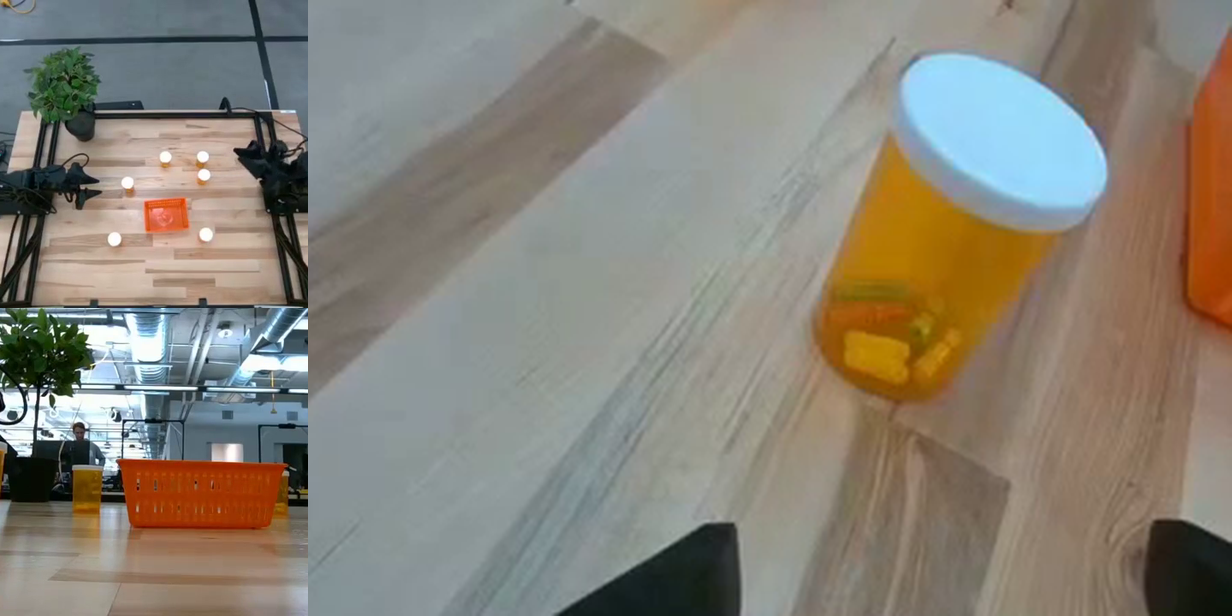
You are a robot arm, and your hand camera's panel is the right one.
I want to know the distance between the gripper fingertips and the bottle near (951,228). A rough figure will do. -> about 3 in
